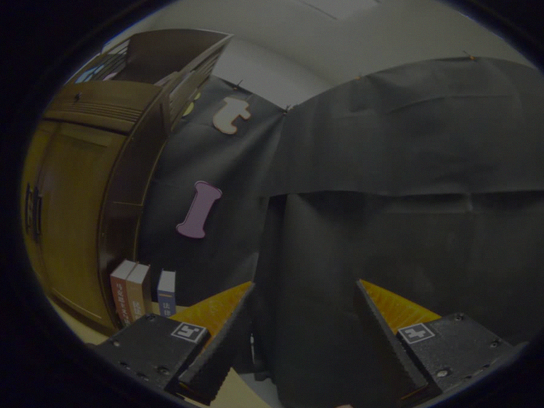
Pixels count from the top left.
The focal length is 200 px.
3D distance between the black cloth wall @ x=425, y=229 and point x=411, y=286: 16 centimetres
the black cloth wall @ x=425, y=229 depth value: 35 centimetres
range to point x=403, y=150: 45 centimetres
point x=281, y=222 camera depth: 90 centimetres
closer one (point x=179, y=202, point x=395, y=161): Point x=395, y=161
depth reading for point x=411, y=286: 32 centimetres
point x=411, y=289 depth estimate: 32 centimetres
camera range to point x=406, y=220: 39 centimetres
